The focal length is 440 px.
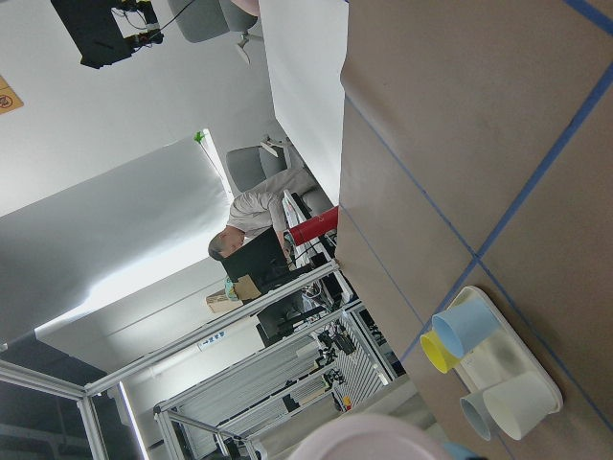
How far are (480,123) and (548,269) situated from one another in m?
0.199

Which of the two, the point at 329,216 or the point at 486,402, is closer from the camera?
the point at 486,402

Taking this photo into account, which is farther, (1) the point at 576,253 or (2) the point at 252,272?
(2) the point at 252,272

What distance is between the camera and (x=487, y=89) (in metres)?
0.501

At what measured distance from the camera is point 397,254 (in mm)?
992

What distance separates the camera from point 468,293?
73.7cm

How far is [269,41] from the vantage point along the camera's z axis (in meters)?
1.473

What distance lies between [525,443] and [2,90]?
297.3 centimetres

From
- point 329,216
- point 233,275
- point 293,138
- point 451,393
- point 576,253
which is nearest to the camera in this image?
point 576,253

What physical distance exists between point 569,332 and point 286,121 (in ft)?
4.377

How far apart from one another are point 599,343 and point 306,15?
3.134ft

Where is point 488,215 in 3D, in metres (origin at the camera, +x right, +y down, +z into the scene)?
(0.248, -0.018, 0.607)

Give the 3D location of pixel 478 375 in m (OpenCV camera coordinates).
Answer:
(0.337, 0.290, 0.874)

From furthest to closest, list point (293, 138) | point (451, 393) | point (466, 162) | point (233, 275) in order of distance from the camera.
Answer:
point (233, 275), point (293, 138), point (451, 393), point (466, 162)

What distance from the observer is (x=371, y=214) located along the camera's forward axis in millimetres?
1028

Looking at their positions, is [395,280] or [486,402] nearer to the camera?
[486,402]

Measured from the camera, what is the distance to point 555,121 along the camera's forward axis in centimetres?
43.4

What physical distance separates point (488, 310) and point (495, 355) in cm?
13.3

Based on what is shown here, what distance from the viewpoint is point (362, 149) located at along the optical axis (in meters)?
0.906

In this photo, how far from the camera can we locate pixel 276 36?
1.389 metres

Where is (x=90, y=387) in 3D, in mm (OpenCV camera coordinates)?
(-683, 501, 1391)

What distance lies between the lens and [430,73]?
1.911 feet

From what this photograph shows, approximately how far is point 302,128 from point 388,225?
0.739 meters
